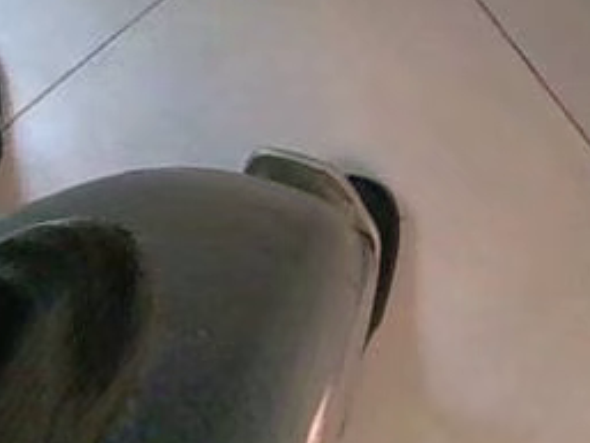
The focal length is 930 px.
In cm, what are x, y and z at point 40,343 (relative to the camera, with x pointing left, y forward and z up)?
(2.1, 8.1, -1.0)

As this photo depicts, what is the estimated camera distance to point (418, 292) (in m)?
0.61

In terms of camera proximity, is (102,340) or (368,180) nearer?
(102,340)

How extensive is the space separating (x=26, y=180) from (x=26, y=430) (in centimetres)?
59.7

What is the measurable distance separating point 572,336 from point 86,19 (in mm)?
386

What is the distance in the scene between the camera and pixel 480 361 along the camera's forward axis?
60.6 cm

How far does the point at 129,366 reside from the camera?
0.11m

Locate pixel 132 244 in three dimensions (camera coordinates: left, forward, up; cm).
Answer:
(1.8, 10.8, -0.2)

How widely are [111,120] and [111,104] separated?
1.1 cm

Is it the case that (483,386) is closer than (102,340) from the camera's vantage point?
No

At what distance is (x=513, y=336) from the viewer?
0.60 metres

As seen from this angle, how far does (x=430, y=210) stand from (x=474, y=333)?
86mm

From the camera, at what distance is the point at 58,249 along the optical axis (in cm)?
9.1

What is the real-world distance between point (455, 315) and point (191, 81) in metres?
0.23

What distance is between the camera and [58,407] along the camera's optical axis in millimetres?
87

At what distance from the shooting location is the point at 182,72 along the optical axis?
62.8cm

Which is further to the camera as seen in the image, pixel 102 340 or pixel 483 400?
pixel 483 400

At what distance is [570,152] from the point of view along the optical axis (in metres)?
0.57

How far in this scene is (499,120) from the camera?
0.58 meters

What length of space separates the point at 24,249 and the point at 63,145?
1.884 ft

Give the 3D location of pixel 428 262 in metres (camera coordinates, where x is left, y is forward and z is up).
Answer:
(-0.087, 0.605, -0.027)
